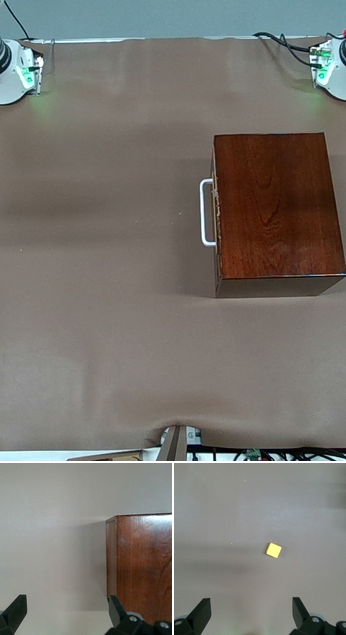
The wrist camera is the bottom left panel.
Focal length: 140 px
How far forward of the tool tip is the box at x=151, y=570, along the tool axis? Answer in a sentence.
Ignoring sideways offset, the box at x=151, y=570 is ahead of the fingertips along the tool axis by 22.8 centimetres.
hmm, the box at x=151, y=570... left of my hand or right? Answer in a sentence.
To line up with the box at x=151, y=570, the gripper must shift right.
